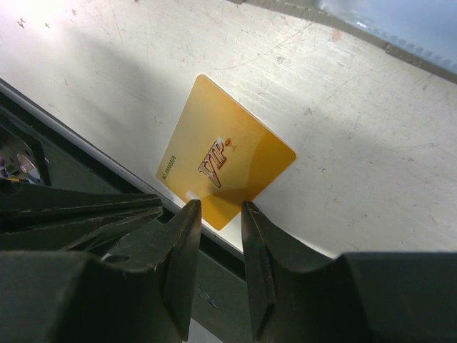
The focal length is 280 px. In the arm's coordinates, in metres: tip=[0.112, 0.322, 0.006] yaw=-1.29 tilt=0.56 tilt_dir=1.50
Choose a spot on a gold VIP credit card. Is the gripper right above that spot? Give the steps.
Gold VIP credit card: at (223, 157)
Going straight down, the gripper lands at: (228, 197)
Offset right in the image ≈ -0.003 m
Offset up in the image ≈ 0.026 m
Image right, in the arm's axes = (cos(yaw), sin(yaw)) = (cos(-1.29), sin(-1.29)) = (0.277, -0.961)
Image up, in the arm's axes = (-sin(yaw), cos(yaw)) = (0.961, 0.277)
Move = offset right * image right + offset up * image up = -0.003 * (0.277, -0.961) + 0.026 * (0.961, 0.277) = (0.024, 0.010) m
Goal = tip + move = (0.112, 0.322) + (0.024, 0.010) = (0.136, 0.332) m
Distance to move = sqrt(0.024^2 + 0.010^2) = 0.026 m
Lined up (within 0.02 m)? 0.026 >= 0.02, so no
